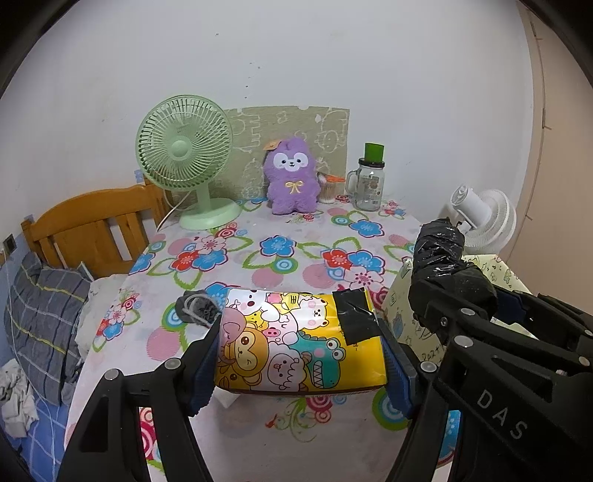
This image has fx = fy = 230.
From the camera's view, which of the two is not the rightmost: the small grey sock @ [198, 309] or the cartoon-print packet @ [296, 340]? the small grey sock
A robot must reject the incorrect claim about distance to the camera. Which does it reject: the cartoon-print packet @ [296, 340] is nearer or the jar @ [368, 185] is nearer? the jar is nearer
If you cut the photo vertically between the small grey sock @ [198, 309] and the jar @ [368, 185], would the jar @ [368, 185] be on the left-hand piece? no
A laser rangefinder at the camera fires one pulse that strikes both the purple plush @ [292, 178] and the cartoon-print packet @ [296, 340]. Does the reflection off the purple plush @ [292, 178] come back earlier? no
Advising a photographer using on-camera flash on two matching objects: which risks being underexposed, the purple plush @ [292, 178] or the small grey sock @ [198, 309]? the purple plush
